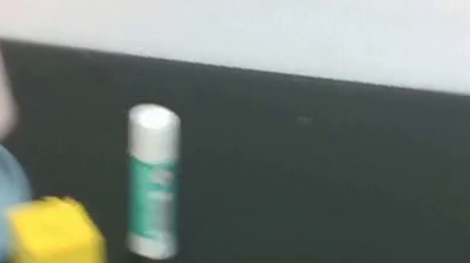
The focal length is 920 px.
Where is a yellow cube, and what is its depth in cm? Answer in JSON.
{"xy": [57, 253], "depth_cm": 37.2}
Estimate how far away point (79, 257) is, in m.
0.380
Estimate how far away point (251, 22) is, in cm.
53.4
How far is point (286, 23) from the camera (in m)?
0.534
